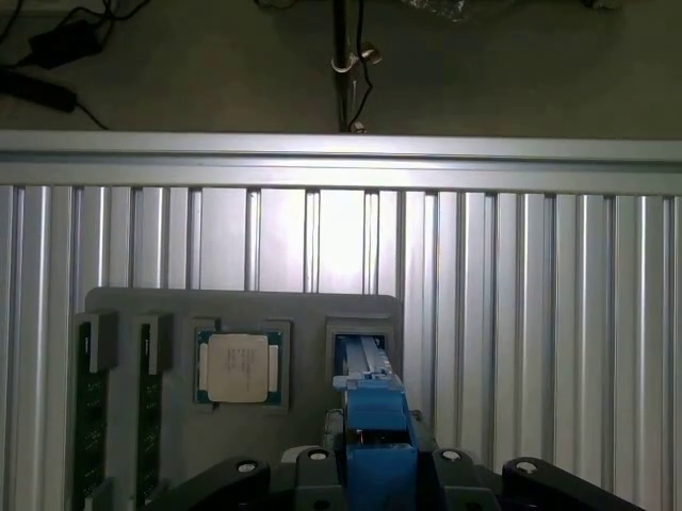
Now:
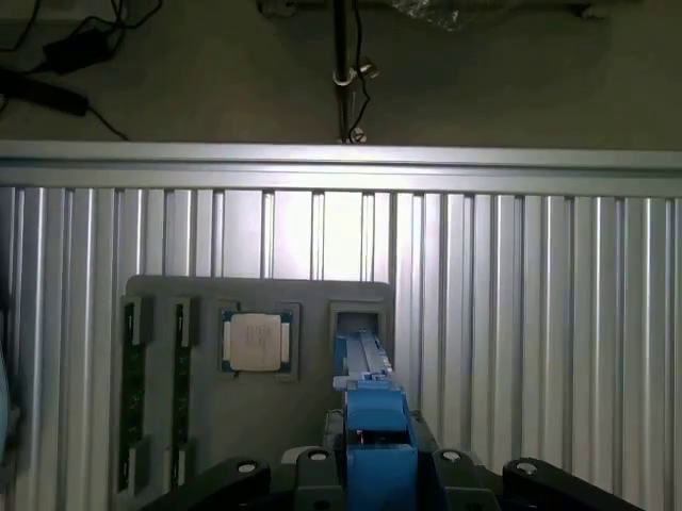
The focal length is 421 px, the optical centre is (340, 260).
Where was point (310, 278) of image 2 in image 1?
[303, 290]
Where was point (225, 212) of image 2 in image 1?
[203, 213]
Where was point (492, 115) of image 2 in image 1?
[499, 110]
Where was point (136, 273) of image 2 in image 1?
[98, 285]
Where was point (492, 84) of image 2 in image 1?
[498, 78]
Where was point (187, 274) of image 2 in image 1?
[157, 285]
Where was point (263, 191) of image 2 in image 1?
[248, 189]
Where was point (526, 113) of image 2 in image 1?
[534, 108]
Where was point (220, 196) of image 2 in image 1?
[197, 195]
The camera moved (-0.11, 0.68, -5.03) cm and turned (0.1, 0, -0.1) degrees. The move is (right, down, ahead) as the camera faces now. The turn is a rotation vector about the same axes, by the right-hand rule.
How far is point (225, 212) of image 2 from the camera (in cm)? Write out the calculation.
In image 1: (203, 213)
Lens distortion: small
Corrected for the turn = (203, 213) rotated by (-0.1, 0, 0.1) degrees = (203, 214)
Shift in x = 203 - 225 = -22 px
Pixels from centre = 203 - 340 = -137 px
Depth = (focal length · move right - pixels from centre · move ahead) / shift = (421 · (-0.11) - (-137) · (-5.03)) / (-22) = (-46.31 - 689.11) / (-22) = -735.42 / (-22) = 33.4 cm
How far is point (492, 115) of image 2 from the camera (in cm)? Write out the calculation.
In image 1: (499, 110)
Lens distortion: small
Corrected for the turn = (499, 110) rotated by (-0.1, 0, 0.1) degrees = (499, 111)
Shift in x = 499 - 492 = 7 px, too small to triangulate
Estimated depth ≈ 117.0 cm
